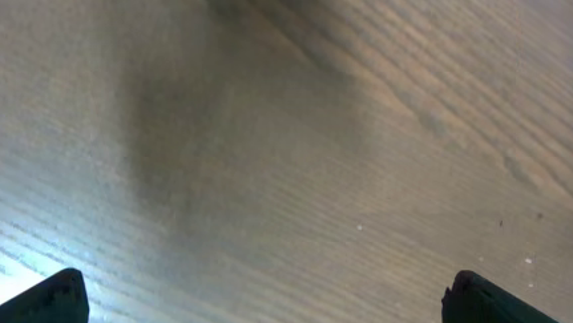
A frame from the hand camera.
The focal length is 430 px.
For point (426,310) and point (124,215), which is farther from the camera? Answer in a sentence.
Point (426,310) is the more distant one.
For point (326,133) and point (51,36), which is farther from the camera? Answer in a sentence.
Point (326,133) is the more distant one.
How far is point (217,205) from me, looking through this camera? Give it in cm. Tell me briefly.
Maybe 25.3 centimeters.
